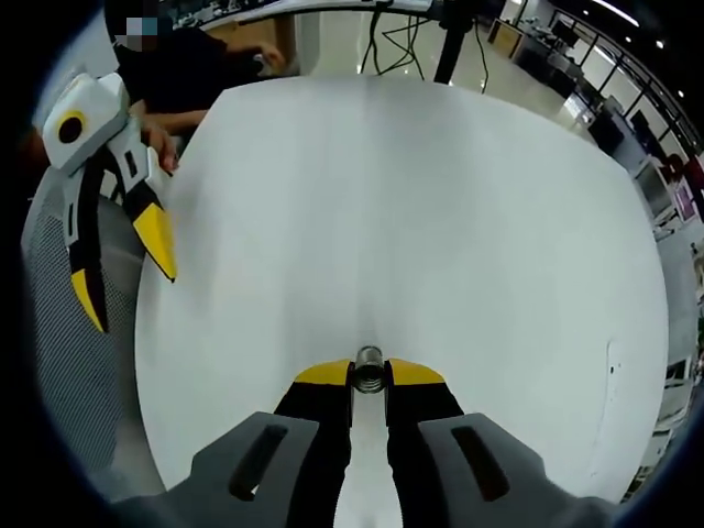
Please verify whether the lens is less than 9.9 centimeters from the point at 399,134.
no
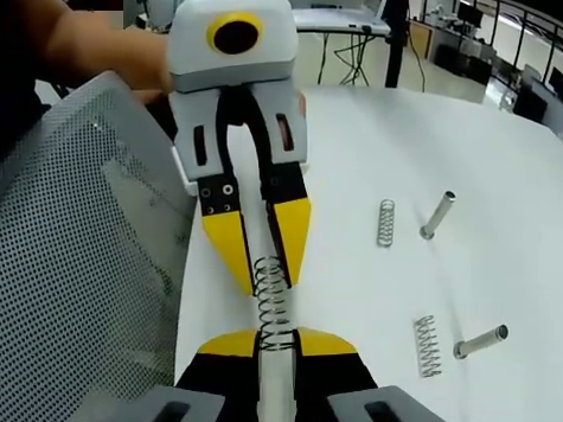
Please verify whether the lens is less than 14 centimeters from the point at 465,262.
no
